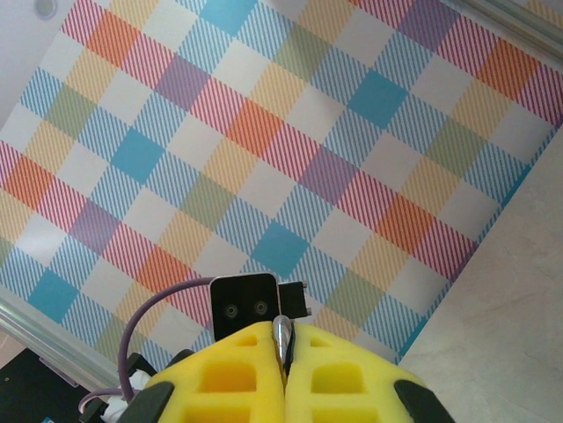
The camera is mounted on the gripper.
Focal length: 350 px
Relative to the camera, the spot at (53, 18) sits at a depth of 72 centimeters.
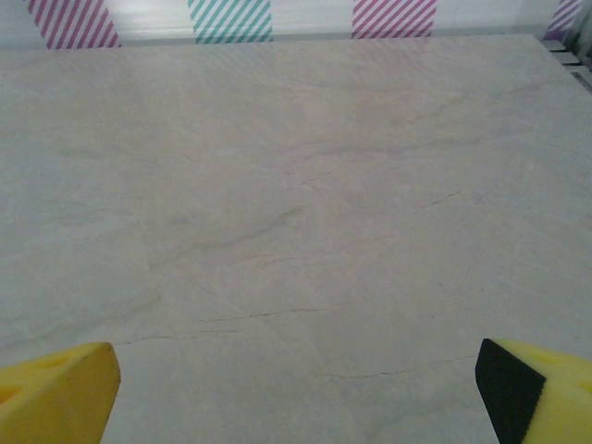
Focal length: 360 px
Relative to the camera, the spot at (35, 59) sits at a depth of 38 centimeters.
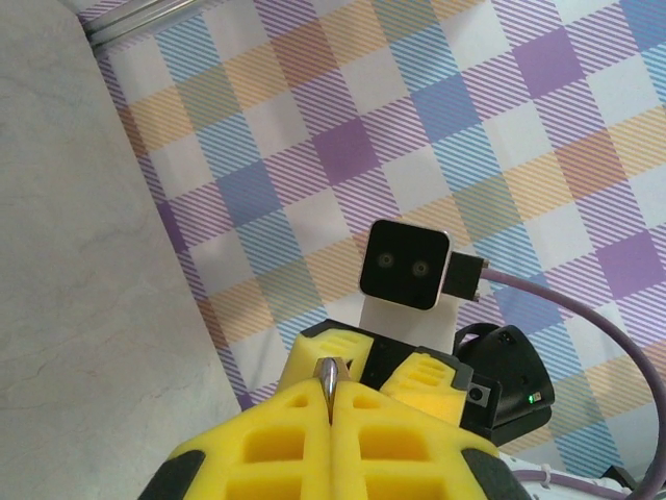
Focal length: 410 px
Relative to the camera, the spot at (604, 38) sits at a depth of 64 centimeters.
